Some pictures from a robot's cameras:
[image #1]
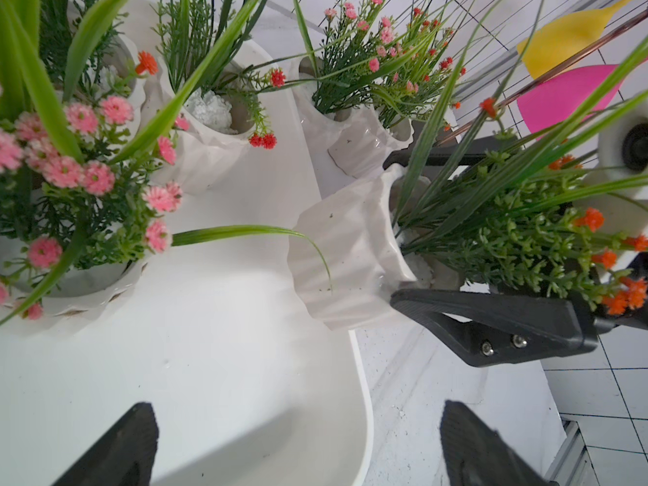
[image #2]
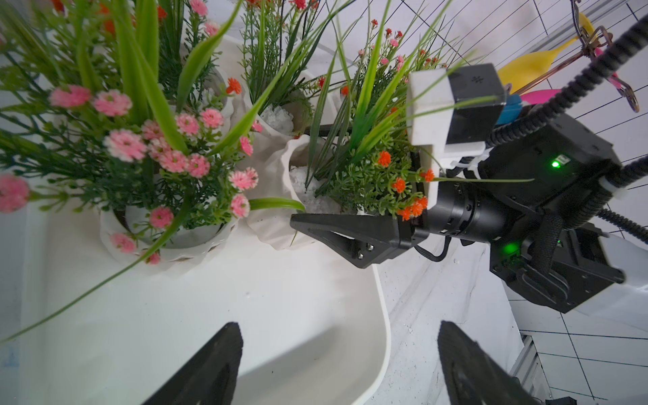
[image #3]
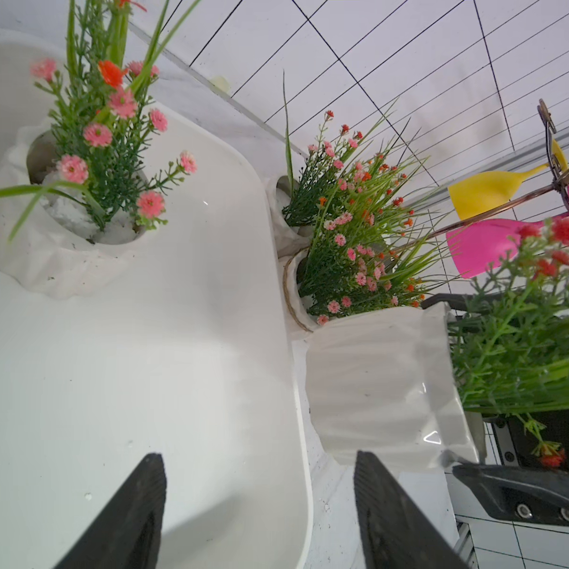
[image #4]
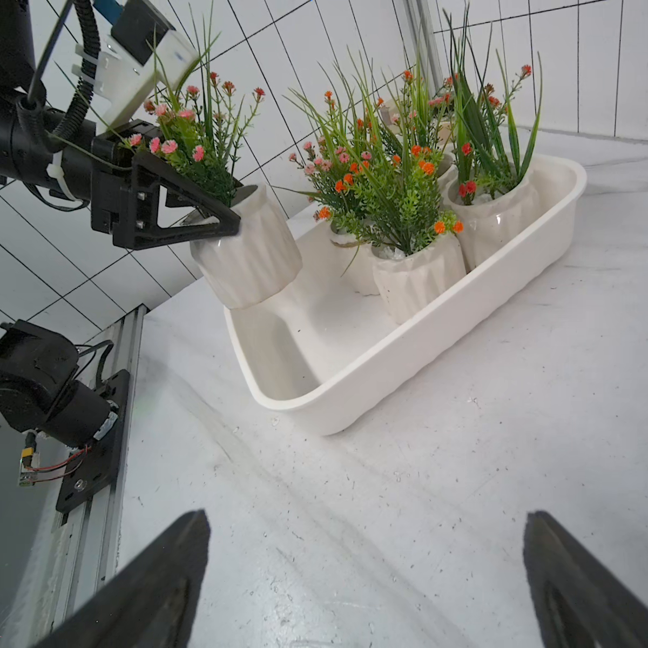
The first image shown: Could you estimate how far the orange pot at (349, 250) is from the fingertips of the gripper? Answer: 4.1 inches
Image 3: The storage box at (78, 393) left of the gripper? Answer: yes
